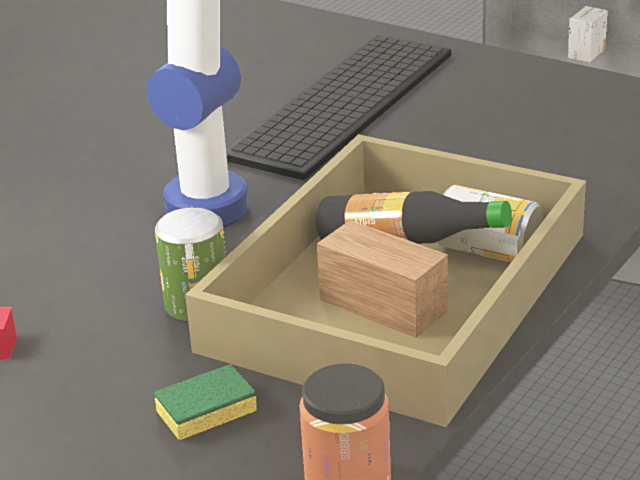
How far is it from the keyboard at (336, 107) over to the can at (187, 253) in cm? Looks like 53 cm.
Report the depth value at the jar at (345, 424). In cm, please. Estimated at 124 cm.
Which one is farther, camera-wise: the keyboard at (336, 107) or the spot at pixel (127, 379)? The keyboard at (336, 107), it's more distant.
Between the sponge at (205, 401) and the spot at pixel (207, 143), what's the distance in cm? Estimated: 41 cm.
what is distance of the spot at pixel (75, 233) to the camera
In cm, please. Estimated at 175 cm.
